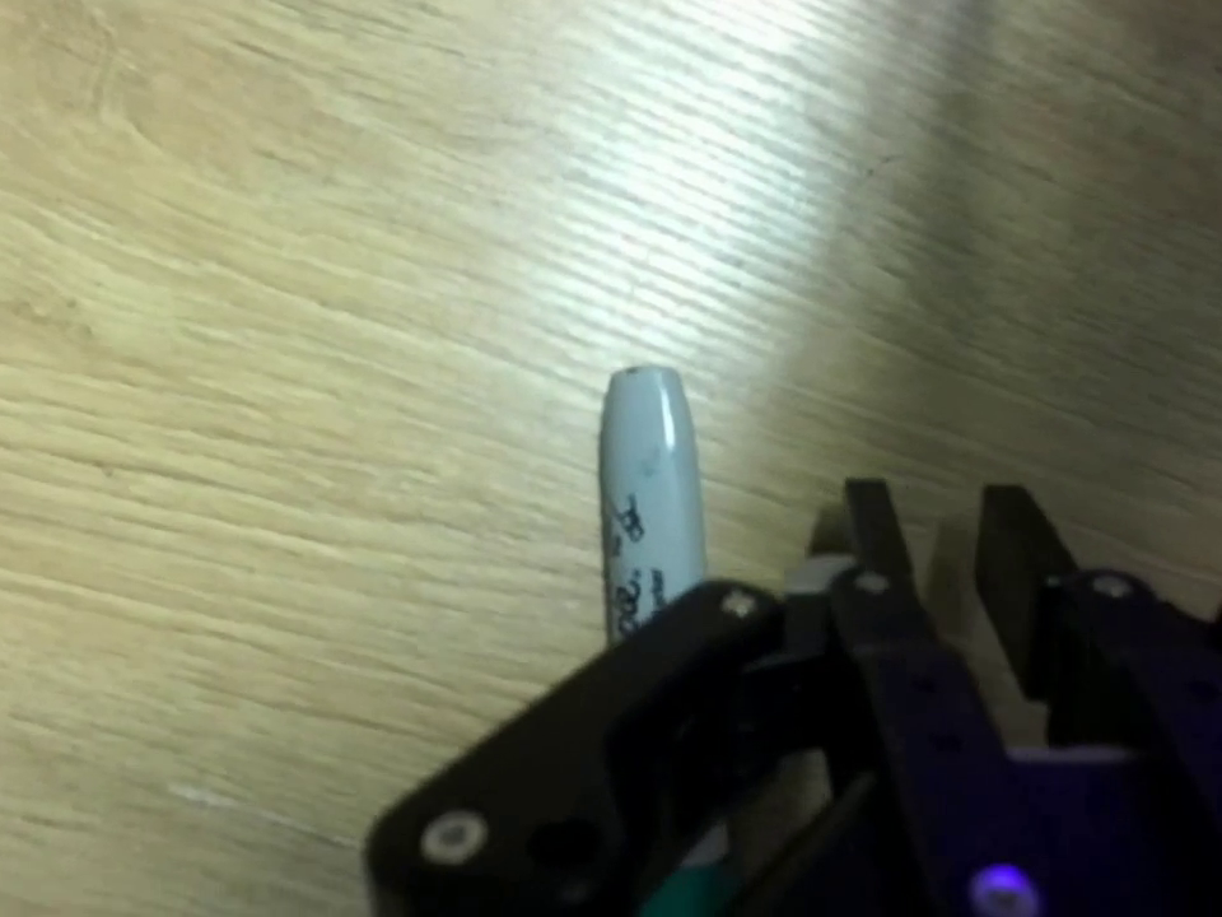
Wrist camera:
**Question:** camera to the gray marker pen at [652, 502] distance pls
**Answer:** about 17.4 centimeters

